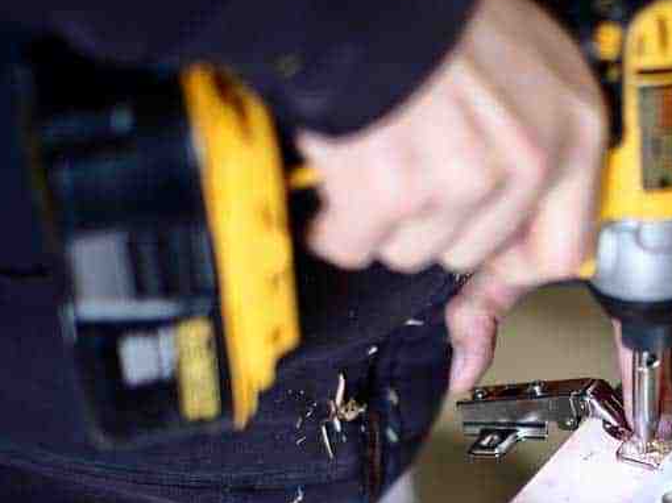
1. need distance pixel (x=120, y=107) to the yellow and black tool at (x=162, y=240)
[1] 0.04 meters
[2] 0.13 meters
[3] 0.06 meters
[4] 0.09 meters
[1]
2. What is the distance between the camera and the drill chuck at (x=654, y=274)?
[1] 1.00 meters
[2] 0.68 meters
[2]
3. Which is nearer in depth, pixel (x=527, y=153) or the metal hinge at (x=536, y=412)?
[1] the metal hinge at (x=536, y=412)
[2] pixel (x=527, y=153)
[2]
4. What's the depth of the yellow and black tool at (x=162, y=240) in this frame?
[1] 1.75 meters
[2] 0.60 meters
[3] 1.03 meters
[4] 0.35 meters
[2]
5. How far is the drill bit at (x=646, y=395) from me, looking through this camera?
[1] 1.59 meters
[2] 0.74 meters
[2]
6. For this image, determine the depth of pixel (x=120, y=107).
[1] 1.29 meters
[2] 0.59 meters
[2]
